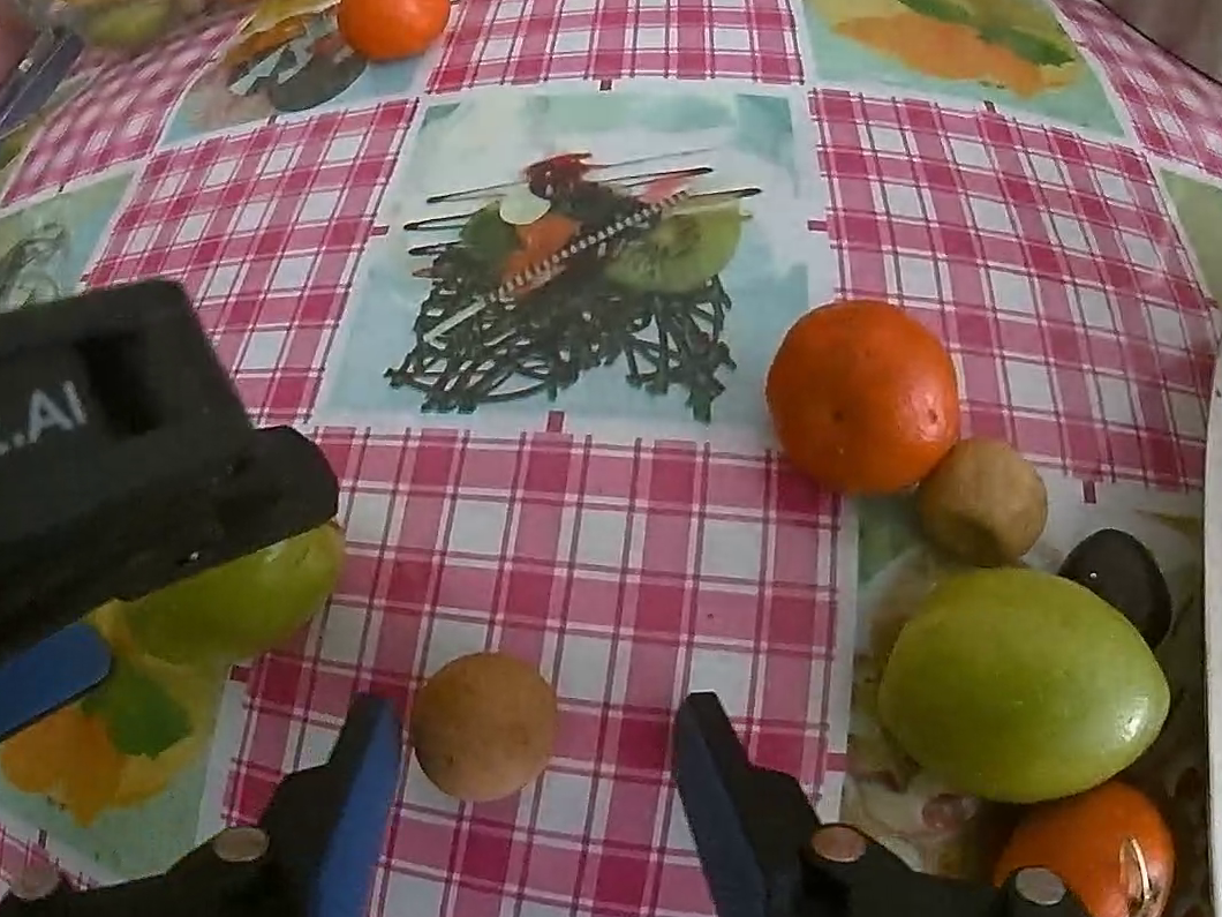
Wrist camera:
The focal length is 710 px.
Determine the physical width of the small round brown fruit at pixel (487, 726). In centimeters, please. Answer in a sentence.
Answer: The span of the small round brown fruit at pixel (487, 726) from edge to edge is 2.6 cm.
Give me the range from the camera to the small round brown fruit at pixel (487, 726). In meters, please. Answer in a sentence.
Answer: From where the picture was taken, the small round brown fruit at pixel (487, 726) is about 0.113 m away.
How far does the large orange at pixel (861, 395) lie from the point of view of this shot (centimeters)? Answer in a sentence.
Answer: Relative to the camera, the large orange at pixel (861, 395) sits at a depth of 10.8 cm.
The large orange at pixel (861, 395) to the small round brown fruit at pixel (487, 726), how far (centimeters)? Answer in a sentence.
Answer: Taking depth into account, the large orange at pixel (861, 395) and the small round brown fruit at pixel (487, 726) are 8.3 cm apart.
